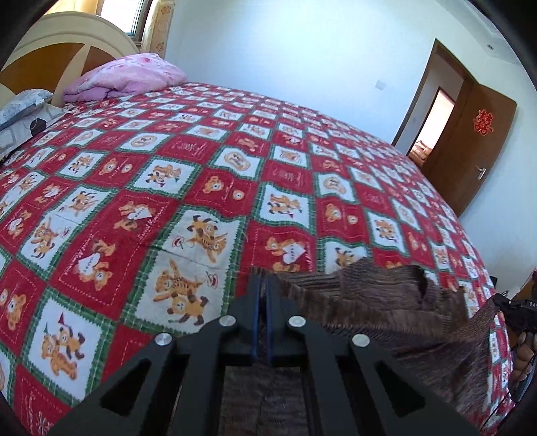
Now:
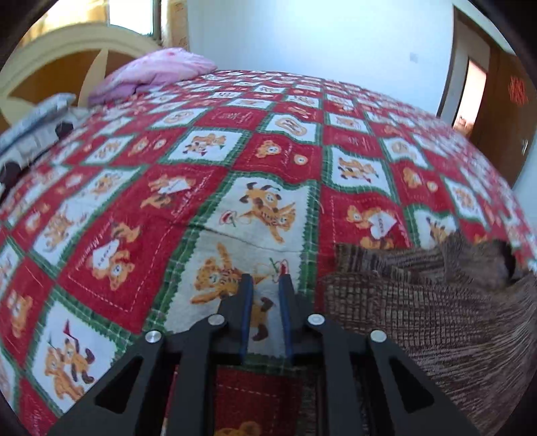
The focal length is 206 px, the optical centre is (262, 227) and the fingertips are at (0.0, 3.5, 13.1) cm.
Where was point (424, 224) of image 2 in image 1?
[331, 253]
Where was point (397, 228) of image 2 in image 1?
[304, 256]
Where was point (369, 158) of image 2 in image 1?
[298, 193]
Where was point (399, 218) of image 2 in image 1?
[309, 248]
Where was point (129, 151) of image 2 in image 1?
[100, 170]
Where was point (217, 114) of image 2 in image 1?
[177, 144]
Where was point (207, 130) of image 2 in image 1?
[166, 161]
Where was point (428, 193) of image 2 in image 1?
[345, 226]
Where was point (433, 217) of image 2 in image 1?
[344, 246]
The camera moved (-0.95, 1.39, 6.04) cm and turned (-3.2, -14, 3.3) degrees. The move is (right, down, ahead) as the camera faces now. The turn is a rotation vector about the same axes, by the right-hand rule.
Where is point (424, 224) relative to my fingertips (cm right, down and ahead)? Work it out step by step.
Match in image 1: (331, 253)
Lens distortion: too large to triangulate
Depth ≈ 14.4 cm
Right of the camera ≈ 14.7 cm
Down from the camera ≈ -0.3 cm
Offset = (right, down, depth) − fingertips = (14.7, -0.3, 14.4) − (0.0, 3.5, 13.1) = (14.7, -3.8, 1.3) cm
If I closed now, would that point be between the fingertips? no
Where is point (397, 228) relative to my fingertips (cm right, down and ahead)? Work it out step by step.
Match in image 1: (304, 256)
Lens distortion: too large to triangulate
Depth ≈ 13.9 cm
Right of the camera ≈ 10.8 cm
Down from the camera ≈ 0.1 cm
Offset = (right, down, depth) − fingertips = (10.8, 0.1, 13.9) − (0.0, 3.5, 13.1) = (10.8, -3.4, 0.8) cm
If I closed now, would that point be between the fingertips? no
